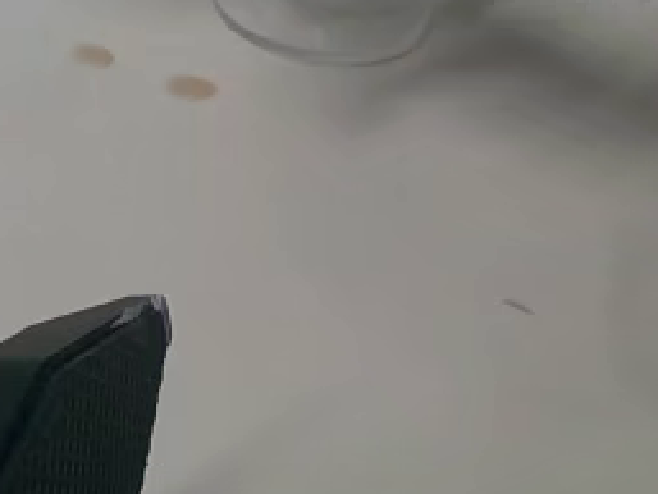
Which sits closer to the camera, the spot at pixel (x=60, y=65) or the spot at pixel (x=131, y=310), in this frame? The spot at pixel (x=131, y=310).
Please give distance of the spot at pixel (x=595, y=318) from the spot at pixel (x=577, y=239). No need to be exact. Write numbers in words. Twenty-seven millimetres.
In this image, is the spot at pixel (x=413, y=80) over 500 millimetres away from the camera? No.
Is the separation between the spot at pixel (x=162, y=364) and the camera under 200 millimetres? Yes.
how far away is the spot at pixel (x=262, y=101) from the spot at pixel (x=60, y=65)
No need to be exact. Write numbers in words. Fifty-two millimetres.
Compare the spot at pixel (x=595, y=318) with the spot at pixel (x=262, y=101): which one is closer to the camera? The spot at pixel (x=595, y=318).
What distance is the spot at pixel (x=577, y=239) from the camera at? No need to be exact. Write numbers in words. Two hundred fifty-four millimetres.
